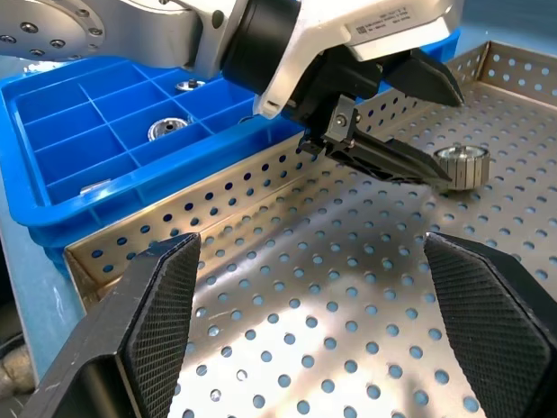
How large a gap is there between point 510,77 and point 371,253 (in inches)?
9.76

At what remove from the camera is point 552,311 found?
6.4cm

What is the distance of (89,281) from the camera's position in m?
0.202

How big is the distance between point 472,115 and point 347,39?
8.96 inches

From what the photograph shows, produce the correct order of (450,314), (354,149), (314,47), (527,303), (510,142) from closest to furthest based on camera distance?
(527,303) → (450,314) → (314,47) → (354,149) → (510,142)

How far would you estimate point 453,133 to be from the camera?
30.1 centimetres

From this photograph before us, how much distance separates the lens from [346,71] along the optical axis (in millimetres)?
173

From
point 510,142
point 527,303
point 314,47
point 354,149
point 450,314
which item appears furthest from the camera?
point 510,142

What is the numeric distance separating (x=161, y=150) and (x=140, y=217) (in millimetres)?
76

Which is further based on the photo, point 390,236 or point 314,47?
point 390,236

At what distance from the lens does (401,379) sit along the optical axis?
6.61 inches

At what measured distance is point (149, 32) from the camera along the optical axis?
0.490 feet

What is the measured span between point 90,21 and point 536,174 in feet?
0.958

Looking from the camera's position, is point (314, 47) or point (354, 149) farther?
point (354, 149)

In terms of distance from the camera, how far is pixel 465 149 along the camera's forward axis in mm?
241

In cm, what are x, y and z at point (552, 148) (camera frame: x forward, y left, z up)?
(27.8, -21.2, 4.7)

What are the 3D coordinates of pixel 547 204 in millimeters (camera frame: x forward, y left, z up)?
(237, -177, 3)

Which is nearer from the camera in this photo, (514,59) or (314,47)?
(314,47)

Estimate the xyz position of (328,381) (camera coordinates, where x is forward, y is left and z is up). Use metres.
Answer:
(0.170, -0.024, -0.082)

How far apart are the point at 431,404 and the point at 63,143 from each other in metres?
0.288

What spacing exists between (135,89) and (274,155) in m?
0.174

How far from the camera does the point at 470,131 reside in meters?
0.302

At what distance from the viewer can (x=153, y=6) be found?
14.2 cm
